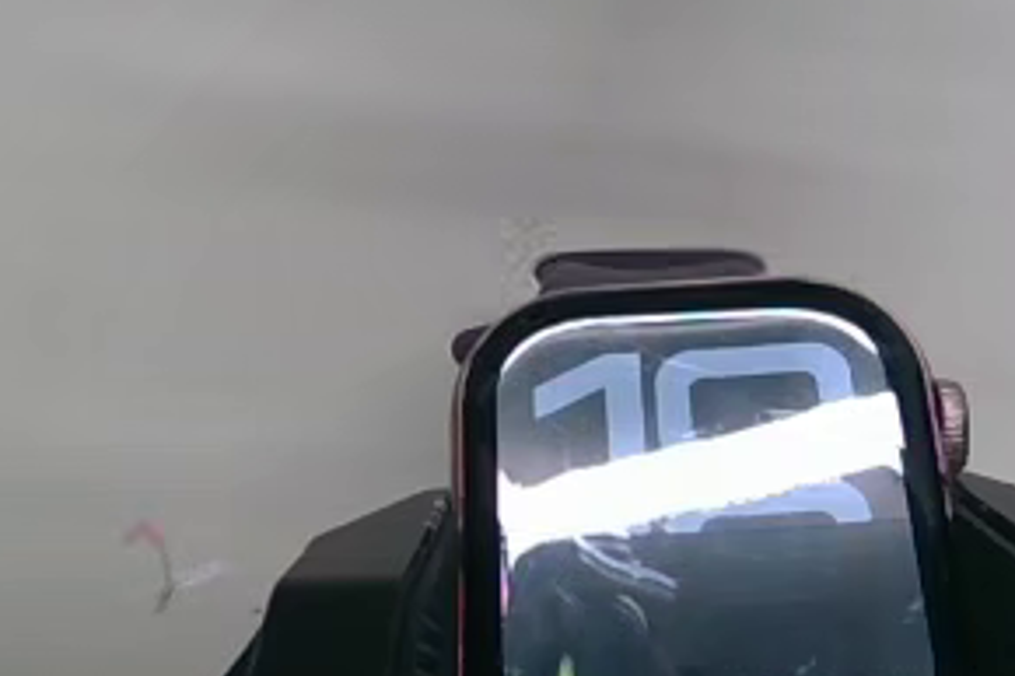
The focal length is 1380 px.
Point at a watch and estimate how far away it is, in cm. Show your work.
Position in the image: (708, 453)
Endpoints: (464, 550), (947, 542)
Size in the image = sqrt((947 - 464)^2 + (550 - 542)^2) = 483 px
True size ≈ 3.2 cm
Depth = focal length * true size / size in the image = 1380 * 3.2 / 483 = 9.1 cm
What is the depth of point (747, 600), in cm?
8.9
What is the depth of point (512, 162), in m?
0.207
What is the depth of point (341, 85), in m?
0.205
